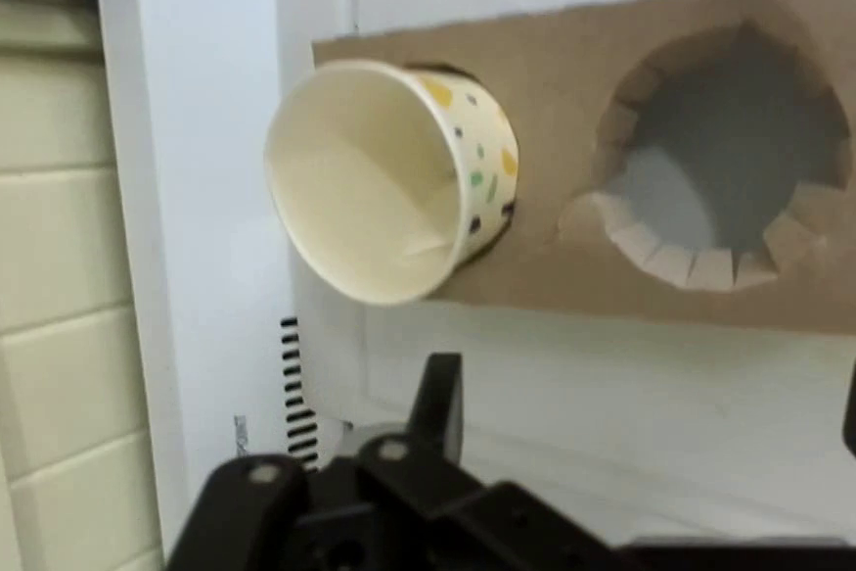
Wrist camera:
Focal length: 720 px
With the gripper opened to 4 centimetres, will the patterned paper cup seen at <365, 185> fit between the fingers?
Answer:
no
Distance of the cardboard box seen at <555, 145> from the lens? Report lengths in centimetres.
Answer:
25.6 centimetres
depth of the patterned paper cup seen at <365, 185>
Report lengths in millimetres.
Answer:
289 millimetres
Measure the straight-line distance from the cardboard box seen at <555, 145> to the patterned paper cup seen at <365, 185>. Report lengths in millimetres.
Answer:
82 millimetres
